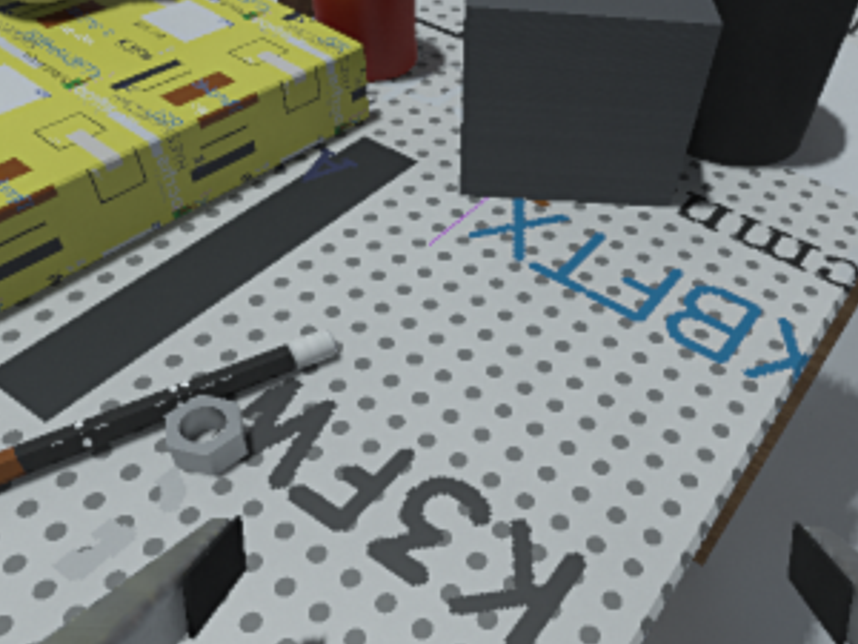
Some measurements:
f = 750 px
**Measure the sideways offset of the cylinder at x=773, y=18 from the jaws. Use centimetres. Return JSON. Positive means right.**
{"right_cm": 7.7}

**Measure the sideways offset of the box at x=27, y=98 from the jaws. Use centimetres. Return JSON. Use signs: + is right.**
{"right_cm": -14.2}

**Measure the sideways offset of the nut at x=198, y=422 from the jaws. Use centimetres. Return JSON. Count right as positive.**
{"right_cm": -7.6}

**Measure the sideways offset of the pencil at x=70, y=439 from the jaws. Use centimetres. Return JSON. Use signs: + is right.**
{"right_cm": -10.1}

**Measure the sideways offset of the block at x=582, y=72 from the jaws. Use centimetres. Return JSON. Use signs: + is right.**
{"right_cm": 1.8}

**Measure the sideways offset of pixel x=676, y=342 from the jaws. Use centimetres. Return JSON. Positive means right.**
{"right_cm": 4.5}

